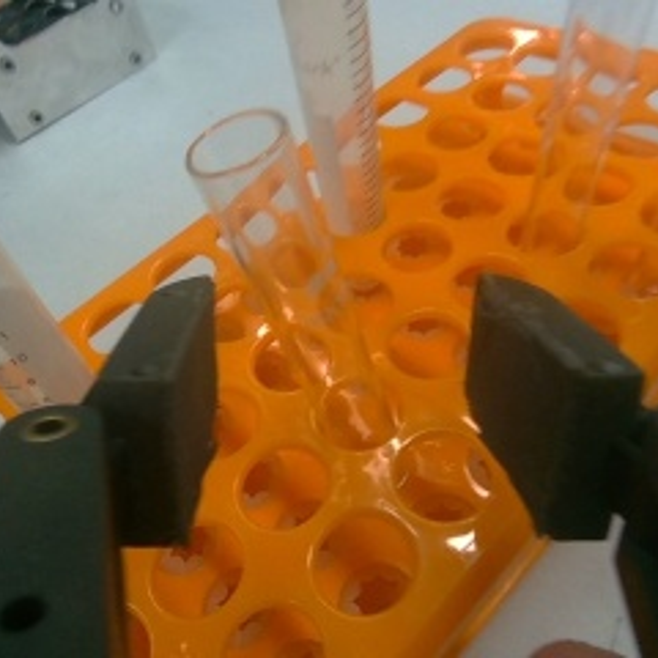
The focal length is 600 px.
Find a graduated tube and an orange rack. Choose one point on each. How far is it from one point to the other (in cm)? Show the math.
Graduated tube: pixel (574, 149), depth ≈ 12.8 cm
Orange rack: pixel (360, 549), depth ≈ 11.7 cm
Difference in the image plane ≈ 9.5 cm
Depth difference = 12.8 - 11.7 = 1.1 cm
Straight-line distance = √(difference in the image plane² + depth difference²) = √(9.5² + 1.1²) = 9.6 cm
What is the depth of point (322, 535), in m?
0.11
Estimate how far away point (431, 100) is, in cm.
19.3
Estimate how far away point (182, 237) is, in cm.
17.5
